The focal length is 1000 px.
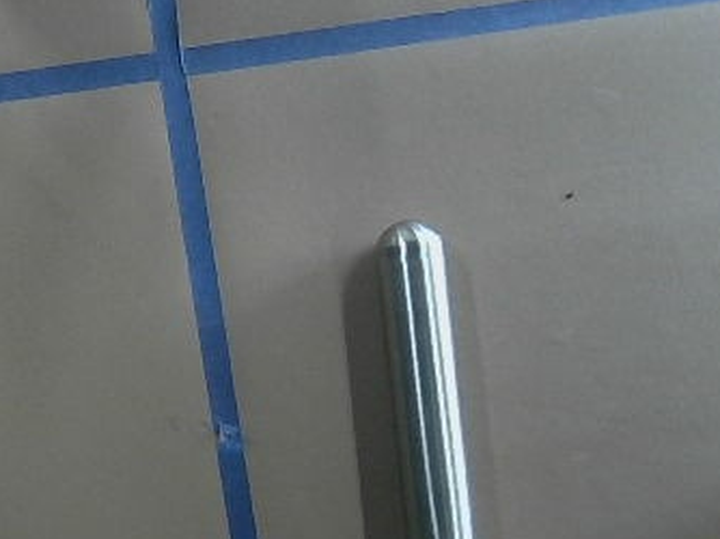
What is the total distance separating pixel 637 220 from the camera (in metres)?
0.385

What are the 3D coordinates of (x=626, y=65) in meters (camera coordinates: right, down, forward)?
(0.095, -0.073, 0.384)

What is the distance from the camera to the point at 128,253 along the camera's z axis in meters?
0.350

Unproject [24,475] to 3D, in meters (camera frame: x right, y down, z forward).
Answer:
(-0.119, 0.073, 0.343)

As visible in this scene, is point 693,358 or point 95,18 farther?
point 693,358

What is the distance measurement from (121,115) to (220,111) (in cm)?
3.5

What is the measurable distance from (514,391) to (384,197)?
0.282ft

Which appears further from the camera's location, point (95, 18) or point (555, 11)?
point (555, 11)

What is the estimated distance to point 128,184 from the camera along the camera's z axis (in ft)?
1.150

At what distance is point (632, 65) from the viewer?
1.260 feet

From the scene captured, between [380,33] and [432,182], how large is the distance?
56mm

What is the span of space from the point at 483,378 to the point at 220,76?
0.475 ft

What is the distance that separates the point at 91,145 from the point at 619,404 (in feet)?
0.705

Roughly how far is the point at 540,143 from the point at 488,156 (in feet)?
0.064

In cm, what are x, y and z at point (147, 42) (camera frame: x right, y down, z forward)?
(-7.5, -8.0, 35.2)

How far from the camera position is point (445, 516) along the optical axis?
0.355 metres

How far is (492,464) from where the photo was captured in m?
0.375

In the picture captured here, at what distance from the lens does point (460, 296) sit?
1.223 feet

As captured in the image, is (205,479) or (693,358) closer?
(205,479)

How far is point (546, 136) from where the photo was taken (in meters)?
0.378

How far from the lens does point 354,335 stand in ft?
1.198
